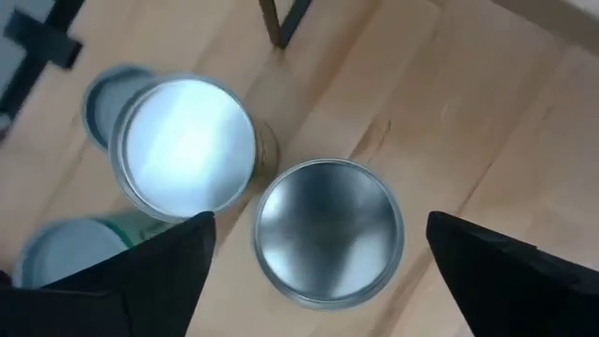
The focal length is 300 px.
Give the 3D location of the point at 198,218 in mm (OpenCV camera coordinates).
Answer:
(-32, 15, 97)

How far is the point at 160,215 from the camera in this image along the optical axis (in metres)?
0.141

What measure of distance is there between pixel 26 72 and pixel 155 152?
18.8cm

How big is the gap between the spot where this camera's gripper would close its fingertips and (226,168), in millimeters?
55

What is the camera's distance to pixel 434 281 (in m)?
0.224

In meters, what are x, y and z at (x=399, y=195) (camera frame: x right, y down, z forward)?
(0.075, 0.018, 0.225)

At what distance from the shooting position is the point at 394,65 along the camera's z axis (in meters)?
0.224

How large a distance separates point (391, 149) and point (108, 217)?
189 millimetres

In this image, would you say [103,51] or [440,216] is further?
[103,51]

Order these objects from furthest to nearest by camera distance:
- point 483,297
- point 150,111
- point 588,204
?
point 588,204 > point 150,111 > point 483,297

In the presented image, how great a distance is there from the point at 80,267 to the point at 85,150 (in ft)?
0.374

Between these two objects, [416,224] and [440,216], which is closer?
[440,216]

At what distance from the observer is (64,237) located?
6.23 inches

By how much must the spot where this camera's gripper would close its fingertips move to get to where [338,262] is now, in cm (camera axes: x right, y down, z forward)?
(1.0, 2.9, 4.8)

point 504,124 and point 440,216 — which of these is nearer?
point 440,216

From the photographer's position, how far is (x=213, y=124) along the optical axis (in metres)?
0.137

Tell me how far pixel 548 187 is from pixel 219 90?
23.9cm

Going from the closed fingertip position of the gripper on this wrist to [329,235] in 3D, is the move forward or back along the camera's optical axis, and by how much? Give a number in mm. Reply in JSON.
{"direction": "forward", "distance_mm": 49}

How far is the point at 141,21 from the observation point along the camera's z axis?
0.233m

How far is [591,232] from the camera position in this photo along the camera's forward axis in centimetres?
21.8

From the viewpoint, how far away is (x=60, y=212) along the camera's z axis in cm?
23.8

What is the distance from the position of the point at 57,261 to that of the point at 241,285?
0.388 feet

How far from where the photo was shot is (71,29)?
235 millimetres

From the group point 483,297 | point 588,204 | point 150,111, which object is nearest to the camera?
point 483,297

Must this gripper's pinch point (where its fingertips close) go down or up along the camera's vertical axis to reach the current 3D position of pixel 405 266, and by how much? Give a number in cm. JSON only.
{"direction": "down", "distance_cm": 5.3}

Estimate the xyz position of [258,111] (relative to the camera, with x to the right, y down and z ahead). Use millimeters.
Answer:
(-30, -44, 230)

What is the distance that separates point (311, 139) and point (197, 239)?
150mm
